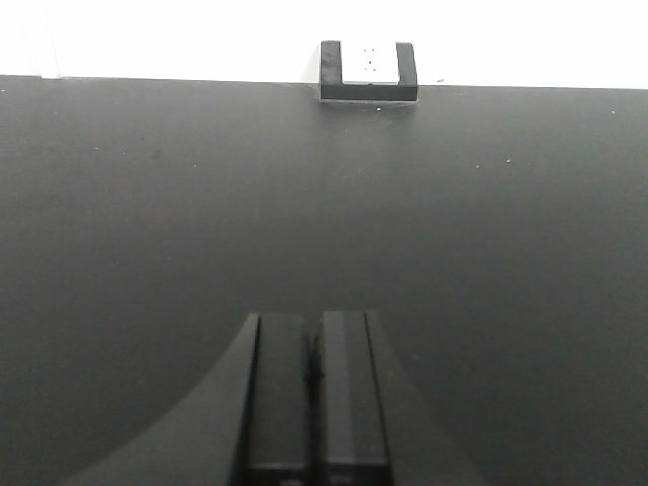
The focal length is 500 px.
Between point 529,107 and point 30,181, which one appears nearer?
point 30,181

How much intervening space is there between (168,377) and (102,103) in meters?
0.508

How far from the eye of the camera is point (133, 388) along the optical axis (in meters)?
0.289

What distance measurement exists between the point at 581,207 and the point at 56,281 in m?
0.464

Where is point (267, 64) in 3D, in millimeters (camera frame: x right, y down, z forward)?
(-68, -248, 799)

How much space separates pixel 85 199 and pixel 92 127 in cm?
18.7

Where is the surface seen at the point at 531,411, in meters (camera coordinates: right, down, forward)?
(0.124, 0.107, 0.282)

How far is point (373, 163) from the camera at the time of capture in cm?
55.7

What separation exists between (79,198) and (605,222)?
487 mm

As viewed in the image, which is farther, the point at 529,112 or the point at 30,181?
the point at 529,112

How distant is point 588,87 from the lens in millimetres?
819

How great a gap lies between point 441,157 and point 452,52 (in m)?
0.302

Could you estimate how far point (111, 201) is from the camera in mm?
468

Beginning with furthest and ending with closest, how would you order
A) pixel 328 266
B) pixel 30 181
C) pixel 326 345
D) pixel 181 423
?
1. pixel 30 181
2. pixel 328 266
3. pixel 326 345
4. pixel 181 423

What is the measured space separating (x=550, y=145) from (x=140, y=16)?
1.973 ft

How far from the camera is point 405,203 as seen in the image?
0.482 meters

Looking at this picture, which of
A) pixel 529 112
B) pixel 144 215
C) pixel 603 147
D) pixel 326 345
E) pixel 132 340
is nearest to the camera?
pixel 326 345

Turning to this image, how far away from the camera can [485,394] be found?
0.292m

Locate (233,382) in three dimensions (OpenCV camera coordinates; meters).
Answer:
(-0.014, 0.029, 0.090)

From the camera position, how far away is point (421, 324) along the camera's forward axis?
1.115 feet

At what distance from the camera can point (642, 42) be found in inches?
31.00

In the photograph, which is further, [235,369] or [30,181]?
[30,181]

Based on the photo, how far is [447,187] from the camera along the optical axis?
51.2cm
